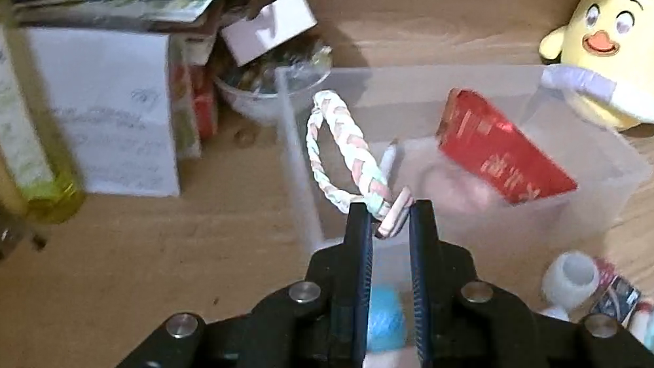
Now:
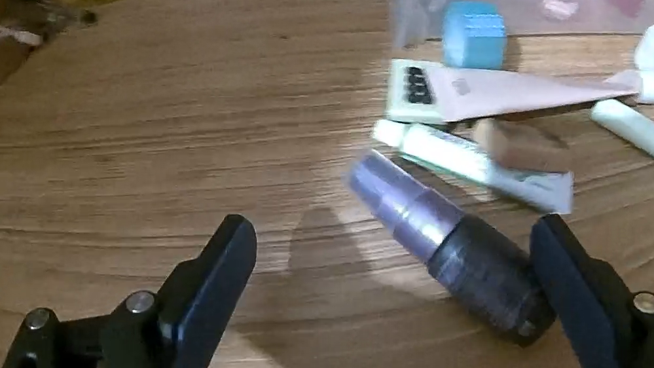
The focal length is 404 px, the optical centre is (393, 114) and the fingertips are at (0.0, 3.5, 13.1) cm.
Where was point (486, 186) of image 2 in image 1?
out of view
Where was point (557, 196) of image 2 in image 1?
out of view
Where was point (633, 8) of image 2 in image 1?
[550, 221]
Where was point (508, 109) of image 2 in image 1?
out of view
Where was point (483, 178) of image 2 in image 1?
out of view
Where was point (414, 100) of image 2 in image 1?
out of view
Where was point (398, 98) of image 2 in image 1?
out of view
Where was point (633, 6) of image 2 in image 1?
[550, 218]
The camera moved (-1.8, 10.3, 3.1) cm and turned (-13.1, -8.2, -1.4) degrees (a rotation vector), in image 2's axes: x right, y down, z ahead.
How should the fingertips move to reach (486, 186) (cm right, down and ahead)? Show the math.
Match in image 1: out of view, so can't triangulate
Estimated depth: about 15.4 cm
Right of the camera = (x - centre x) * depth / focal length = (486 - 393) * 15.4 / 404 = 3.5 cm
Down from the camera = (y - centre y) * depth / focal length = (186 - 114) * 15.4 / 404 = 2.7 cm
From the fingertips = (right, down, depth) - fingertips = (3.5, 2.7, 15.4) - (0.0, 3.5, 13.1) = (3.5, -0.8, 2.3) cm
Between the fingers? no
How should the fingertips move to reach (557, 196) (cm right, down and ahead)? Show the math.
Match in image 1: out of view, so can't triangulate
Estimated depth: about 15.1 cm
Right of the camera: about 6.6 cm
Down from the camera: about 3.3 cm
From the fingertips = (right, down, depth) - fingertips = (6.6, 3.3, 15.1) - (0.0, 3.5, 13.1) = (6.6, -0.2, 2.0) cm
Between the fingers? no
